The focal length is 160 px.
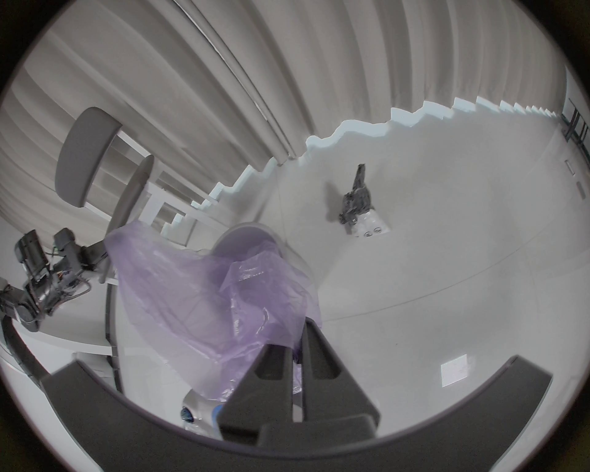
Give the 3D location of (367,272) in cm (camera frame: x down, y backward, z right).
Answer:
(10.2, -42.3, 20.7)

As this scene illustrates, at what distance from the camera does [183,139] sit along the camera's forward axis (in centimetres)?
51.6

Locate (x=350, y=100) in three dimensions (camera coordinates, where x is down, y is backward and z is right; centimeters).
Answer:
(-56.9, -51.6, 23.7)

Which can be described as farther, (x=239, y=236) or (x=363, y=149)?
(x=363, y=149)

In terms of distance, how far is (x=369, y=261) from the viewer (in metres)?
0.430

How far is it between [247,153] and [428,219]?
725mm

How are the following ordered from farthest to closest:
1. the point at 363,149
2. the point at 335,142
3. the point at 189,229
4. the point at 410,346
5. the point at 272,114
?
the point at 189,229, the point at 335,142, the point at 363,149, the point at 272,114, the point at 410,346

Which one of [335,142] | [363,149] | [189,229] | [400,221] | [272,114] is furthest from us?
[189,229]

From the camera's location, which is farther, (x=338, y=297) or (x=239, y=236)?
(x=338, y=297)

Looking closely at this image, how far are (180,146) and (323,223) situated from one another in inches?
26.41

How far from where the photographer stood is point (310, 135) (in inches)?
26.61

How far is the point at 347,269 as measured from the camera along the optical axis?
0.450m

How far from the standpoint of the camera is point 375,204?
0.478 m

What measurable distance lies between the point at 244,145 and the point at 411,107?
0.751 metres

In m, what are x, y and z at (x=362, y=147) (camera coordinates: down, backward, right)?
(-0.370, -0.579, 0.283)

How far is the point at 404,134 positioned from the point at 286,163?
55.3 cm

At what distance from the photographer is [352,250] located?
18.19 inches

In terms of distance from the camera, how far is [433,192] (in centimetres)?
40.4

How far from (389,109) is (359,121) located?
173 mm

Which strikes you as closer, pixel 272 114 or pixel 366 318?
pixel 366 318

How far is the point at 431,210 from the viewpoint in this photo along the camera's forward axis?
39.3cm

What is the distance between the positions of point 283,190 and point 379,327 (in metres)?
0.596

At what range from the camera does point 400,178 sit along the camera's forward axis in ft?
1.540
